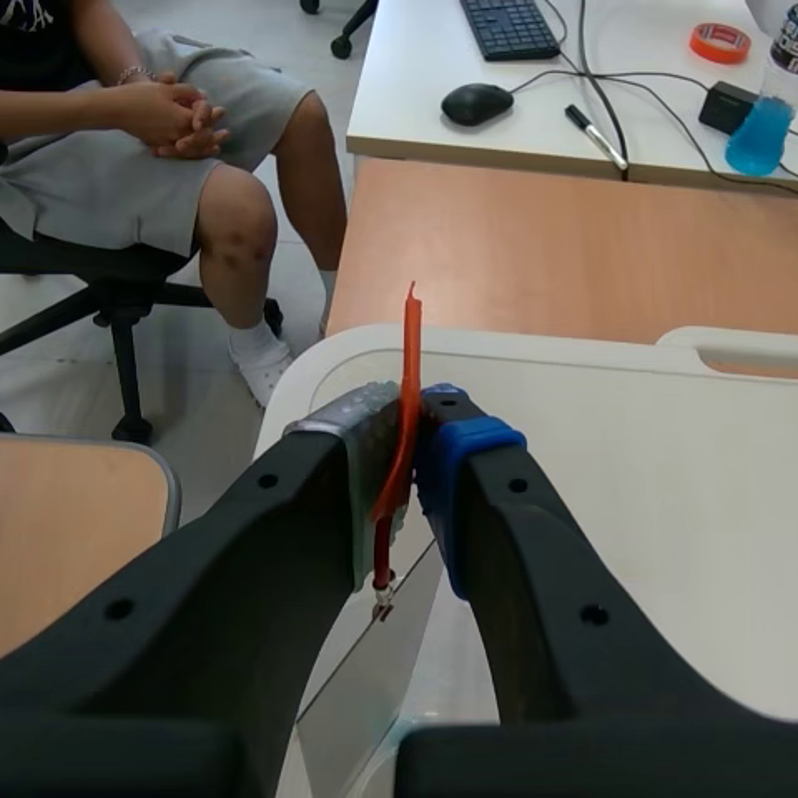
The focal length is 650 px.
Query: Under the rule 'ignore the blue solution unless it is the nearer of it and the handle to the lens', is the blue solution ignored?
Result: yes
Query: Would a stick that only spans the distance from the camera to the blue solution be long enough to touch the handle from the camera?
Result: yes
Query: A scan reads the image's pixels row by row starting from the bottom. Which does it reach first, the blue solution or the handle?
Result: the handle
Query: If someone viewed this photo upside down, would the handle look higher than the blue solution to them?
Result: yes
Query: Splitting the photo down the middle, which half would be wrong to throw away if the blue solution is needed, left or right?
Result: right
